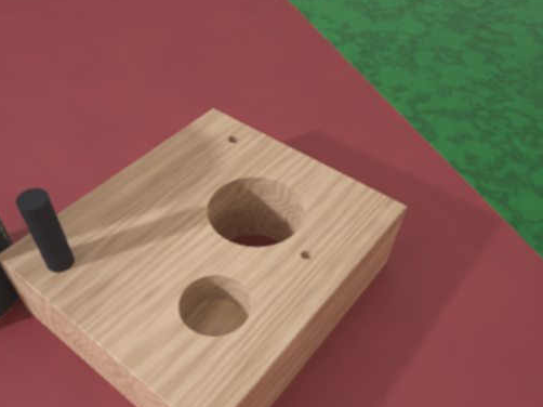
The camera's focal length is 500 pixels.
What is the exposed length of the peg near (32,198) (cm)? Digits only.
4
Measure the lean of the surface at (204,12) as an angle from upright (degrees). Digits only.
90
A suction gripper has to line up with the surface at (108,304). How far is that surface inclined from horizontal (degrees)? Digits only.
0
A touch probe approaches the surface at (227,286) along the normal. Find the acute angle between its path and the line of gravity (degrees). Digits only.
90
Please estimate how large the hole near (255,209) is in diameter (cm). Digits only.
5
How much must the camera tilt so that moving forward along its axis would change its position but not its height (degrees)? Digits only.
45
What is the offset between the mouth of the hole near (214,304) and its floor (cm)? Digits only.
2
